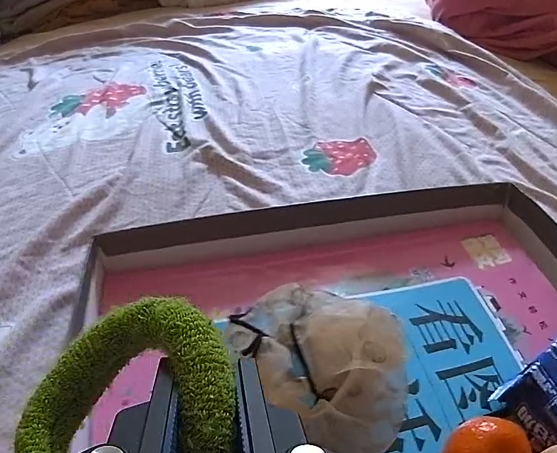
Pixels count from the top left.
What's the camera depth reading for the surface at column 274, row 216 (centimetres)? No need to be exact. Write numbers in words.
Twenty-eight centimetres.
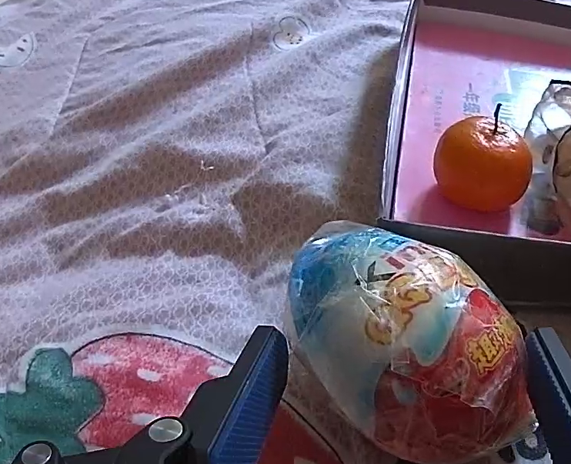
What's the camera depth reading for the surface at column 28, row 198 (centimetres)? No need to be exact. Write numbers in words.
Twenty centimetres.
